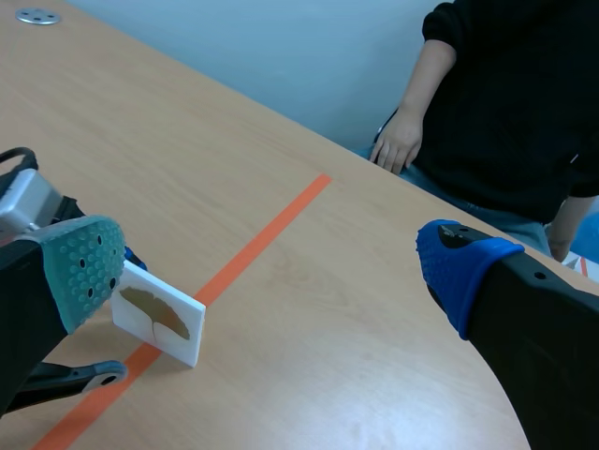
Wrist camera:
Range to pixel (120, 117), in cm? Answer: 56.1 centimeters
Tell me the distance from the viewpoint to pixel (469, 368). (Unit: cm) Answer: 40.0 centimeters
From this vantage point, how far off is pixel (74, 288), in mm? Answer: 93 millimeters
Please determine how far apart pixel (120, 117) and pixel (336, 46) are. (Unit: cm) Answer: 64.7 centimeters
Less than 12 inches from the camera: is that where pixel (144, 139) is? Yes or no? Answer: no
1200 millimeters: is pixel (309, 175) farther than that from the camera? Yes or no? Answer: no
